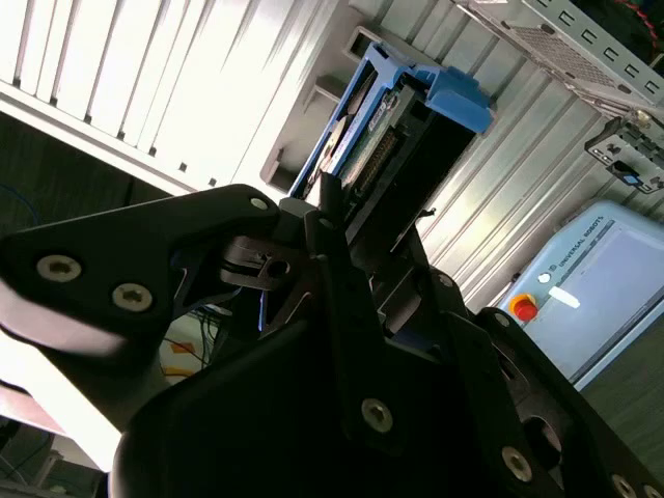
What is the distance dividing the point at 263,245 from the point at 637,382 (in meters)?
2.442

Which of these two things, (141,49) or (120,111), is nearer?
(141,49)

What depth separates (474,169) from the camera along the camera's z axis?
51.0 cm

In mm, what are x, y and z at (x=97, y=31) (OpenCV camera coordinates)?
(-250, -230, 435)

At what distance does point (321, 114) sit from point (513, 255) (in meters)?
0.329

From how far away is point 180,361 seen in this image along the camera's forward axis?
5.368 ft

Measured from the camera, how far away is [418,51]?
0.437 metres

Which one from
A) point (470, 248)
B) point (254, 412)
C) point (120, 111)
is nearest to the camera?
point (254, 412)

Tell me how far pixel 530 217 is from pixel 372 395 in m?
0.544

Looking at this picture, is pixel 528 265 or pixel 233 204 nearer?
pixel 233 204

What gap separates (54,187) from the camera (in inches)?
55.26

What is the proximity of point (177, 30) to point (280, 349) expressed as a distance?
460 millimetres

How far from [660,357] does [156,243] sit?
2399 mm

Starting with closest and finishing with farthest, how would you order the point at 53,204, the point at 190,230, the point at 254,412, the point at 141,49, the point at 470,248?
1. the point at 254,412
2. the point at 190,230
3. the point at 141,49
4. the point at 470,248
5. the point at 53,204

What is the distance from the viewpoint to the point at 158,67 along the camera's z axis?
1.485ft

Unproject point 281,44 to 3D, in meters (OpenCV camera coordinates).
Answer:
(-0.053, -0.218, 0.439)

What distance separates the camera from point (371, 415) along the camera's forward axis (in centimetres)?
6.7

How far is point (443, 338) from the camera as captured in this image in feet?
0.324

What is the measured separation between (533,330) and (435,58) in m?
0.401

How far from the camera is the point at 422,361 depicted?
0.090 metres

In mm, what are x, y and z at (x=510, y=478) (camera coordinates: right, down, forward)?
(29, 38, 66)

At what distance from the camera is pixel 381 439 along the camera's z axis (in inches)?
2.50

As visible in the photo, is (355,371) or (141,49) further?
(141,49)
